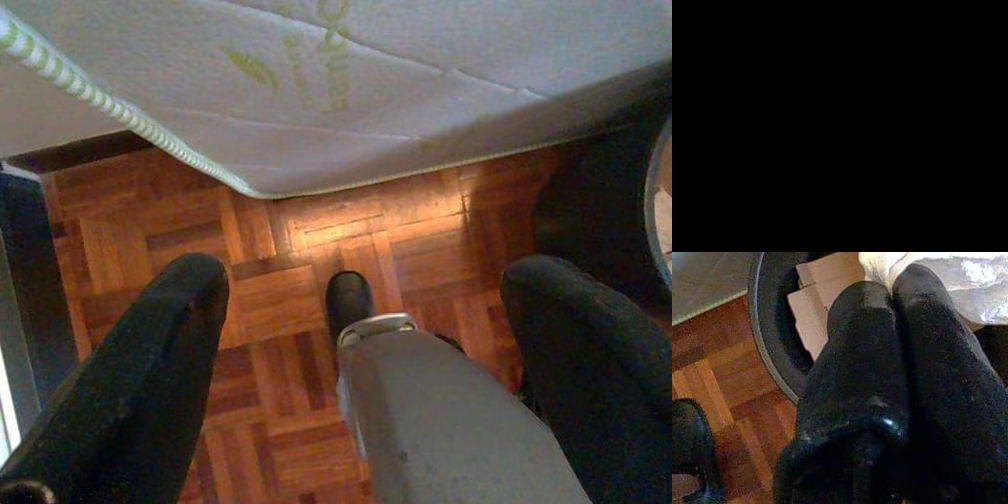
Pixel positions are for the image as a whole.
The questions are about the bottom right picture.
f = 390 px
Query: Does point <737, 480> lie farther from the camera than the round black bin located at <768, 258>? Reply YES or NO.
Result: YES
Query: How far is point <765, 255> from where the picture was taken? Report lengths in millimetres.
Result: 372
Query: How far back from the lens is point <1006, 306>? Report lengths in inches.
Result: 4.5
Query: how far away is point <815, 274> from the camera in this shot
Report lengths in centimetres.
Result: 48.4
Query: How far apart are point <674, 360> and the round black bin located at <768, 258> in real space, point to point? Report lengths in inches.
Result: 15.5
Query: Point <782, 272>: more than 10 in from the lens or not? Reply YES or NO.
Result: YES
